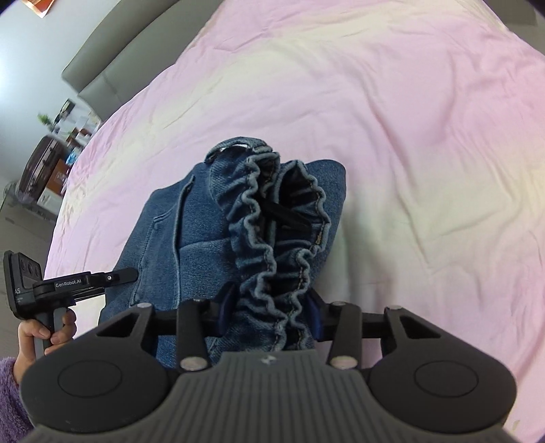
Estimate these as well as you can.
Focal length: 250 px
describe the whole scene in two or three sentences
A bunched-up dark blue garment with a gathered elastic edge lies on a pale, cloth-like surface. Black gripper jaws come in from the bottom of the view, and a hand holding another black device is at the left edge. The background at the upper left is dark and cluttered.
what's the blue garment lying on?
It's lying on a pale, whitish surface that looks like cloth.
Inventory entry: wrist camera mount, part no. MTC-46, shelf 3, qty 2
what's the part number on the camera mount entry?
The part number is MTC-46.
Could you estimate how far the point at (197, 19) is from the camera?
Roughly 78.0 cm.
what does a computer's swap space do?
It uses disk storage to hold memory pages that don't fit in RAM or aren't actively needed there.
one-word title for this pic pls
Laundry
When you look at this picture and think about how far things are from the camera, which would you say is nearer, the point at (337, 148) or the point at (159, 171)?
The point at (337, 148), I think.
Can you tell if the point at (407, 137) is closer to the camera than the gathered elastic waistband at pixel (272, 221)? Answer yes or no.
No
